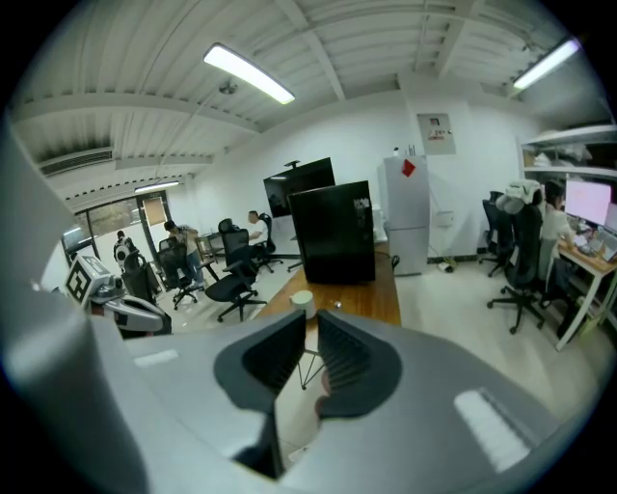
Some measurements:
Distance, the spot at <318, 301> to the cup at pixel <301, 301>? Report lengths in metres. 0.14 m.
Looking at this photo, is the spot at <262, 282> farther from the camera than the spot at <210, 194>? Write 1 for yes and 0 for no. 0
